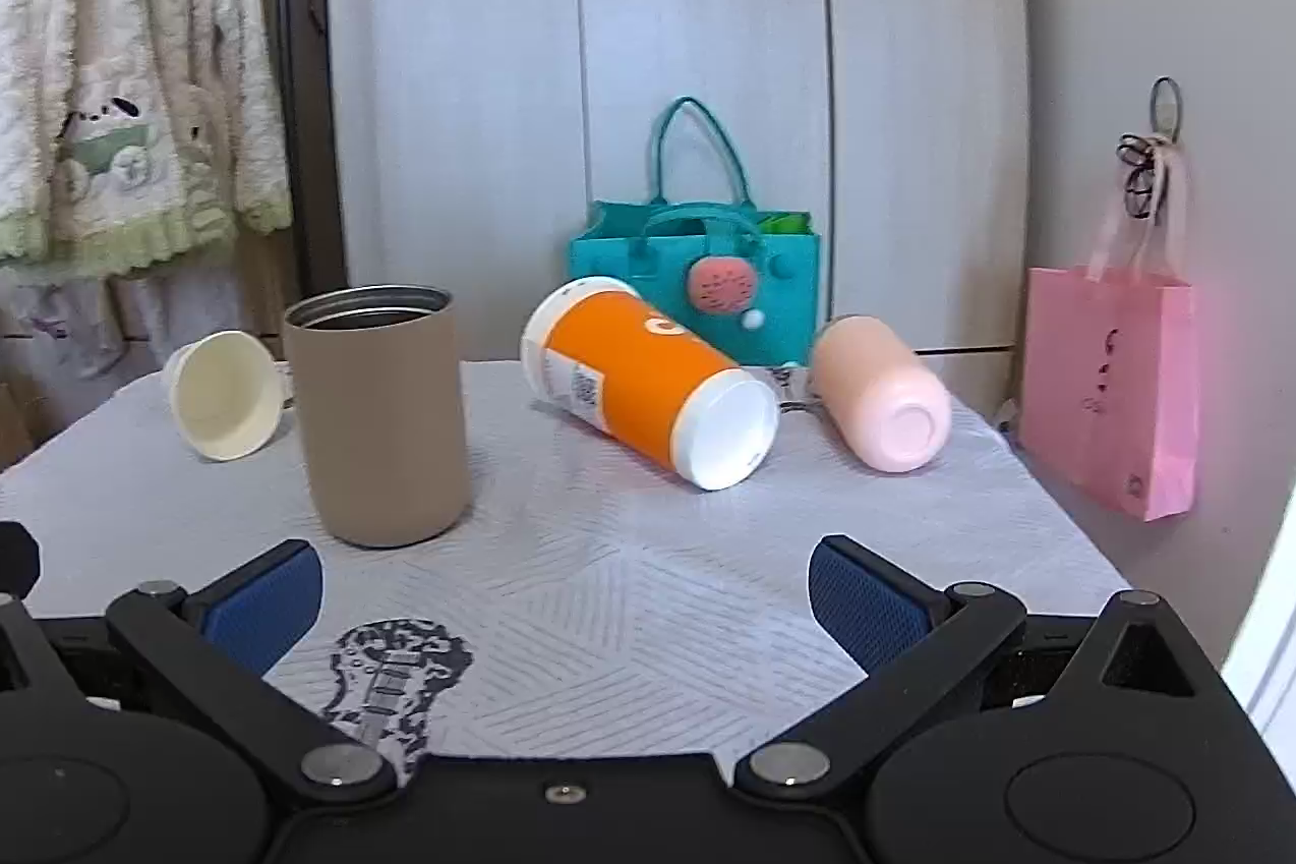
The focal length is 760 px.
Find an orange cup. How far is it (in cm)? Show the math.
Pixel: (601, 355)
Edges: (619, 440), (682, 326)
Size in pixels = sqrt((682 - 619)^2 + (440 - 326)^2) = 130 px
Actual size ≈ 6.7 cm
Depth = focal length * actual size / size in pixels = 760 * 6.7 / 130 = 39.2 cm
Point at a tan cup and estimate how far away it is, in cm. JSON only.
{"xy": [369, 355], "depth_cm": 28.5}
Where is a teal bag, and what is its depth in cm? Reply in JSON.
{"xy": [652, 245], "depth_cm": 83.0}
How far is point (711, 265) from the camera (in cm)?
81.7
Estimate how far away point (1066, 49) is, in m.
0.857
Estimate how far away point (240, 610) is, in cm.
9.9
